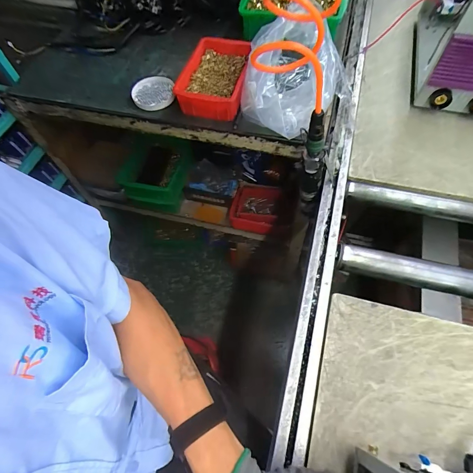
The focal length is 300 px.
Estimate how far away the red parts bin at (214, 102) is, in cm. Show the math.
Opposite edges: (218, 37), (202, 118)
Actual span ≈ 18.2 cm
Span in pixels = √((218 - 202)² + (118 - 37)²) = 83 px
Depth = focal length · actual span / span in pixels = 300 · 18.2 / 83 = 65.8 cm
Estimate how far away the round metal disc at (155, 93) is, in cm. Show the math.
Opposite edges: (130, 95), (174, 95)
Actual span ≈ 10.0 cm
Span in pixels = 174 - 130 = 44 px
Depth = focal length · actual span / span in pixels = 300 · 10.0 / 44 = 68.2 cm
